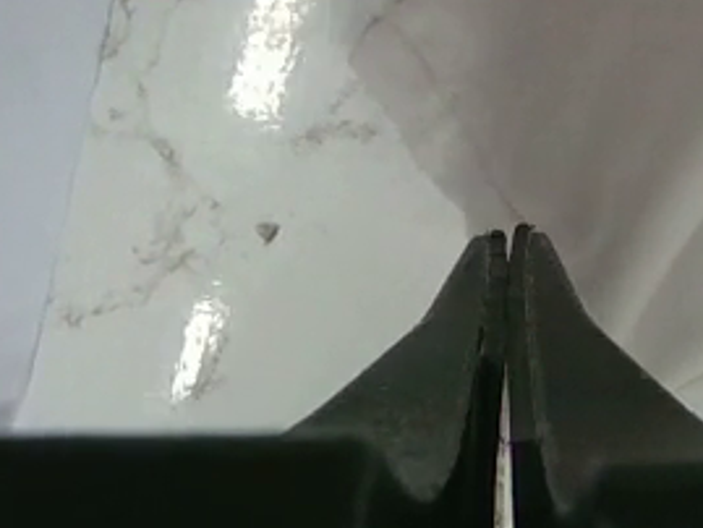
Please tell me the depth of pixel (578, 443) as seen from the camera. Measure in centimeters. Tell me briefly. From the viewpoint of this photo, pixel (578, 443) is 7.7cm away.
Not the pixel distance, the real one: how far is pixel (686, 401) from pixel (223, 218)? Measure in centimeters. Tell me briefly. The segment joining pixel (686, 401) and pixel (223, 218) has a length of 10.6cm.
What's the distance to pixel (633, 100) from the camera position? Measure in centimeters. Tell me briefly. The depth of pixel (633, 100) is 17.6cm.
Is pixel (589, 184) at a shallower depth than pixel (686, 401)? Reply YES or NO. YES
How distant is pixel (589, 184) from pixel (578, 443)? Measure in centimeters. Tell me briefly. Pixel (589, 184) lies at a distance from pixel (578, 443) of about 11.5cm.
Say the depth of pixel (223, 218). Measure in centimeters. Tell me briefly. From the lens, pixel (223, 218) is about 21.4cm away.
